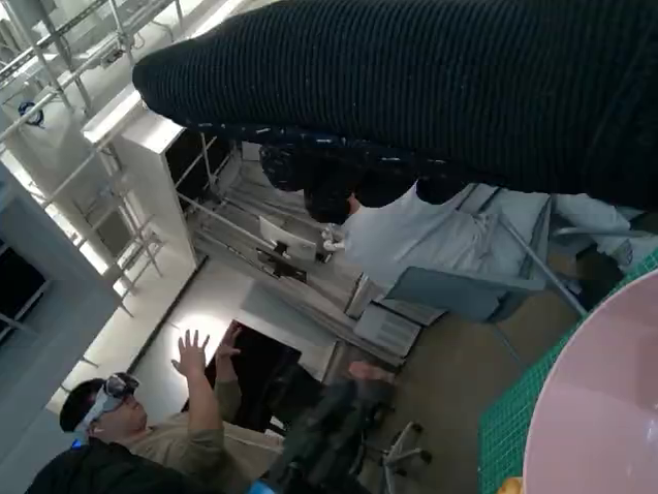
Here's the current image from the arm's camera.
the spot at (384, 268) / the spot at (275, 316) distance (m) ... 3.34
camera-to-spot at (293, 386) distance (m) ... 2.68
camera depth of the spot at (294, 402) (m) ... 2.64
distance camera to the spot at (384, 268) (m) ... 1.38
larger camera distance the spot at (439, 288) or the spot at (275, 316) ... spot at (275, 316)
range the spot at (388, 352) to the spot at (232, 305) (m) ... 1.75
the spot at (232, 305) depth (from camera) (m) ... 4.56
